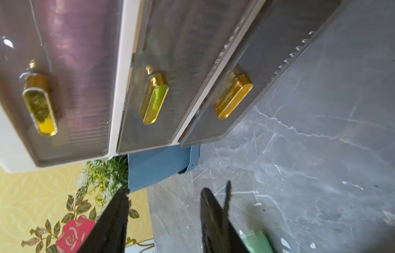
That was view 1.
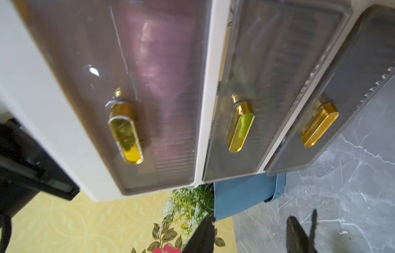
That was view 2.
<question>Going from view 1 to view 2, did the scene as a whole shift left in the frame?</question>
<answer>no</answer>
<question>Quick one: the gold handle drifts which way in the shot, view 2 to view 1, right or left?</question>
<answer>left</answer>
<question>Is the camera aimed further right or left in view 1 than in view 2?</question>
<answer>right</answer>
